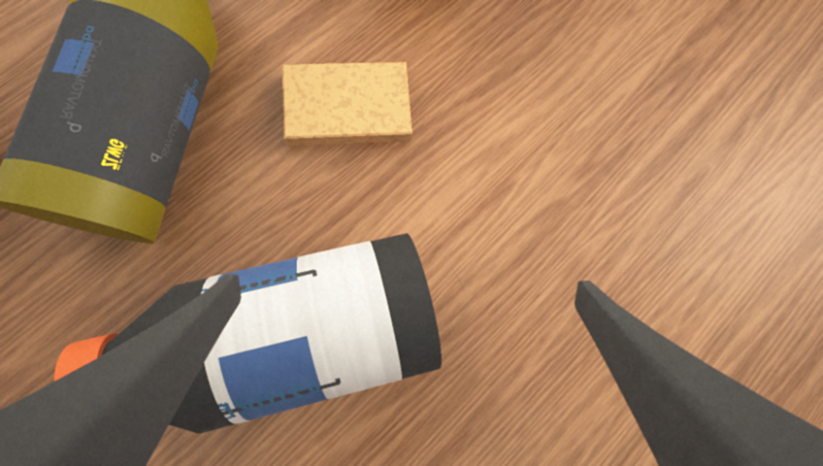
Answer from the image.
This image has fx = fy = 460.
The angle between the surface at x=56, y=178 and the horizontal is 10°.
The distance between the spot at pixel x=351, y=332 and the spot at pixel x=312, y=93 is 12.0 cm.
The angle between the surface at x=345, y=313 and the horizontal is 0°.
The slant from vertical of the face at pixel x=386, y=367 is 42°.
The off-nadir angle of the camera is 13°.
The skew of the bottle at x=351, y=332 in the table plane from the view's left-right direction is 14°.
